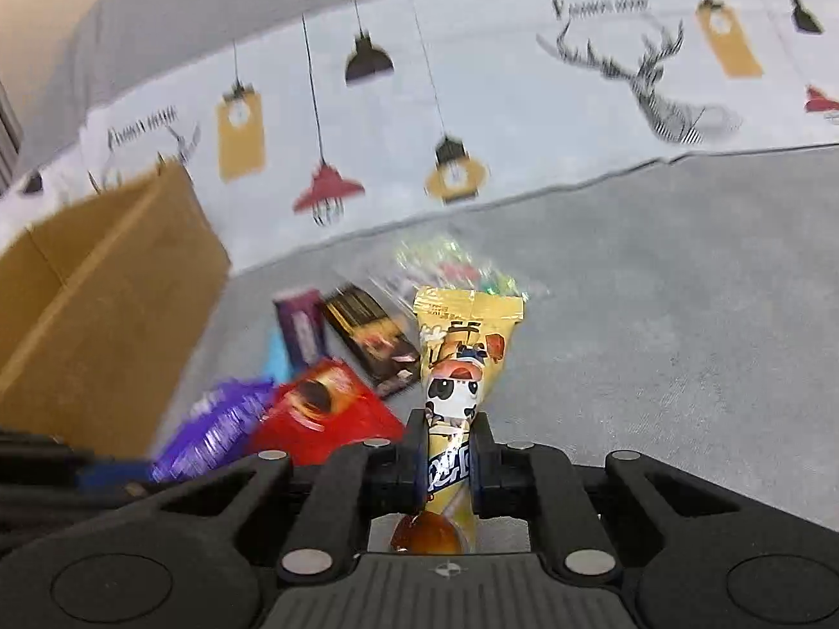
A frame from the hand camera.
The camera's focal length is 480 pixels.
The real width of the dark cracker packet at x=363, y=323 is roughly 0.04 metres.
From the lens, the cardboard box at x=74, y=341 is about 0.24 metres away.
